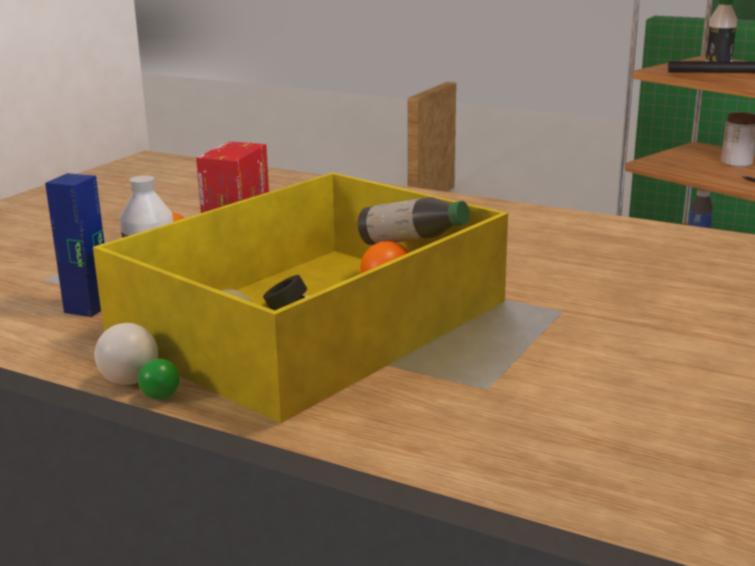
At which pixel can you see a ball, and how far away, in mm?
(158,379), 1013 mm

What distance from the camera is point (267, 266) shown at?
1.34 meters

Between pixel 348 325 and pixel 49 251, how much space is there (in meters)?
0.64

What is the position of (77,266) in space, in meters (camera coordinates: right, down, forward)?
(-0.371, -0.021, 1.214)

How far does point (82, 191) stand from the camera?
3.894 feet

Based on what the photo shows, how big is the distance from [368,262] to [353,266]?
139 millimetres

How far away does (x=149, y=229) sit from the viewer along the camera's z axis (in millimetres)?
1228

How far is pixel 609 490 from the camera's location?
2.861ft

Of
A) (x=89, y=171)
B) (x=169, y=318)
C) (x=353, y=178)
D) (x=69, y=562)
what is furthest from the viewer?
(x=89, y=171)

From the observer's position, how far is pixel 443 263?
113.9 centimetres

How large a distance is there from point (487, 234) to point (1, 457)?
700 mm

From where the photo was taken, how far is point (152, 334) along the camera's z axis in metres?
1.09

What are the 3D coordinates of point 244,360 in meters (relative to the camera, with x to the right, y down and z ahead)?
(-0.135, 0.079, 0.996)

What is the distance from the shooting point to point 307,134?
5.25m

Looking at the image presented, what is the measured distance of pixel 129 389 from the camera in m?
1.06

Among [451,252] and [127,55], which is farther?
[127,55]

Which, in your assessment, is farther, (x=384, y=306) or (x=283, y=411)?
(x=384, y=306)

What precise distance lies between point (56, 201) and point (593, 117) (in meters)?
4.72
